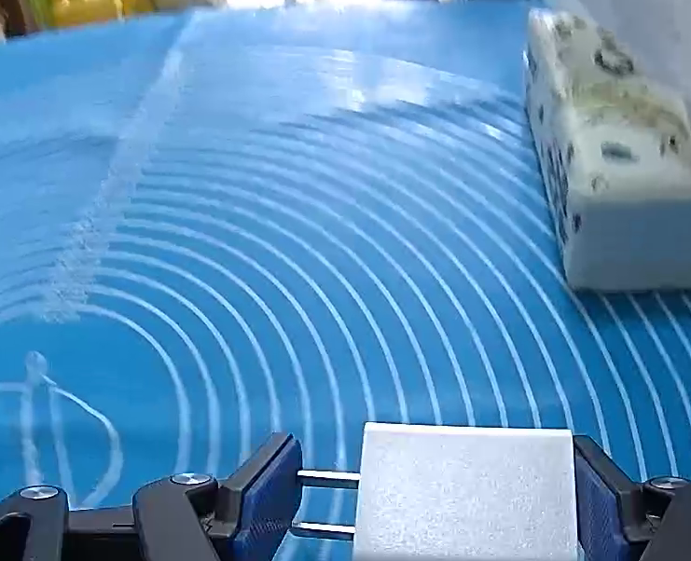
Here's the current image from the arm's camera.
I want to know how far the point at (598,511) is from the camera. Roughly 4.1 in.
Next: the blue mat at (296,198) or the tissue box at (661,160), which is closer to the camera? The tissue box.
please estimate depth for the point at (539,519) Roughly 4.7 in.
